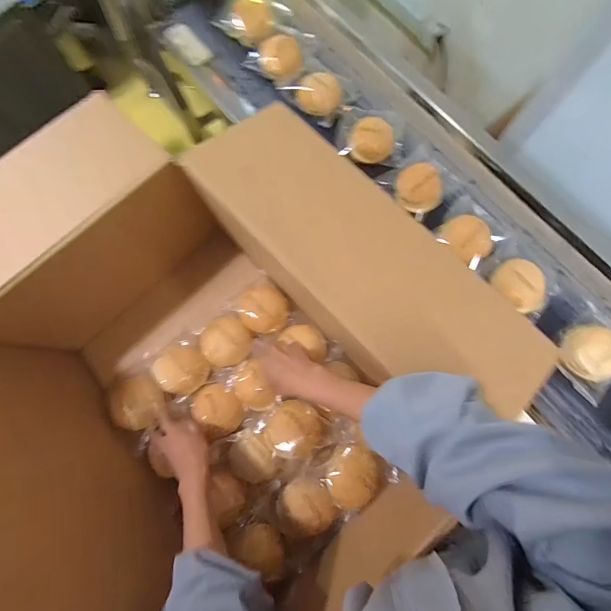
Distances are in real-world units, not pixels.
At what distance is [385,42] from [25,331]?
2.06m

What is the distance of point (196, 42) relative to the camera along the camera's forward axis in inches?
32.89

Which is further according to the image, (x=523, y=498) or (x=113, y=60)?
(x=113, y=60)

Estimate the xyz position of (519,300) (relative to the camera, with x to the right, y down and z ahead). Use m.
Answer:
(0.400, -0.010, 0.608)

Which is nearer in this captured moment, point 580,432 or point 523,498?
point 523,498

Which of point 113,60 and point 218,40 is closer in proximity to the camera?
point 218,40

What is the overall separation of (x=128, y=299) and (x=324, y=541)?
0.58 meters

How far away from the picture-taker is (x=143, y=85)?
1.58m

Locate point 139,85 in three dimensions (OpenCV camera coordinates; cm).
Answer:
(-80.1, -106.3, 157.1)

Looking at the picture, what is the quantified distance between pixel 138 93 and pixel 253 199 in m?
1.58

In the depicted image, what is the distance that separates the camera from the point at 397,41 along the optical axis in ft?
5.43

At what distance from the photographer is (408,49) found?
1622 millimetres

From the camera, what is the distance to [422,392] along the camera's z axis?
36.4 centimetres

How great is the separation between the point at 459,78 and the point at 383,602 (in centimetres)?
205.9

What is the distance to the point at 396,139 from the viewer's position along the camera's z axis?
0.73 m

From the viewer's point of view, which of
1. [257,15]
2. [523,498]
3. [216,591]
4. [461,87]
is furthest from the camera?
[461,87]

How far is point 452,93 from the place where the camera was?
1.69 m

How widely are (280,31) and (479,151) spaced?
1.717 ft

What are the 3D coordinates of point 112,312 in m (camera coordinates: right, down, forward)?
(-0.379, 0.014, 0.639)

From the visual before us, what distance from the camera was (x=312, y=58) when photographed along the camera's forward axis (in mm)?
771

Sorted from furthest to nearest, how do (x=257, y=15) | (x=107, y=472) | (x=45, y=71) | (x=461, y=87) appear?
(x=461, y=87), (x=257, y=15), (x=45, y=71), (x=107, y=472)

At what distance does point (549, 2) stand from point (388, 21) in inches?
30.66

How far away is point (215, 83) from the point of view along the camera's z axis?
2.714ft
